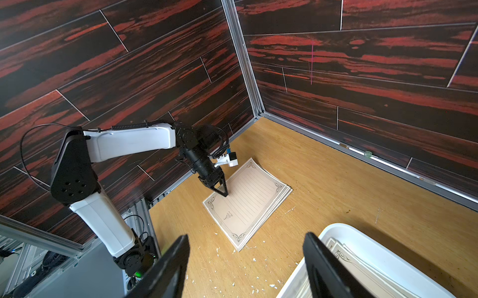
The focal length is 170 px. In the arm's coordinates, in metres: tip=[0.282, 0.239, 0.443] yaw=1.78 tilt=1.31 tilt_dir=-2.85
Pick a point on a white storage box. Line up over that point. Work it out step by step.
White storage box: pixel (361, 240)
Spot straight below the gripper: below the image
Offset right in the image: about 0.176 m
Offset up in the image: about 0.120 m
Image right, in the arm's axes = (cos(yaw), sin(yaw)) = (cos(1.78), sin(1.78)) = (-0.208, 0.978)
Image up, in the arm's axes = (-sin(yaw), cos(yaw)) = (-0.978, -0.208)
Move = offset right * image right + offset up * image up = 0.176 * (-0.208, 0.978) + 0.120 * (-0.978, -0.208) = (-0.154, 0.147) m
Target = tip + move = (0.282, 0.239) + (-0.154, 0.147) = (0.128, 0.386) m
Distance to move = sqrt((-0.154)^2 + 0.147^2) = 0.213 m
Already lined up (within 0.02 m)? 0.213 >= 0.02, so no
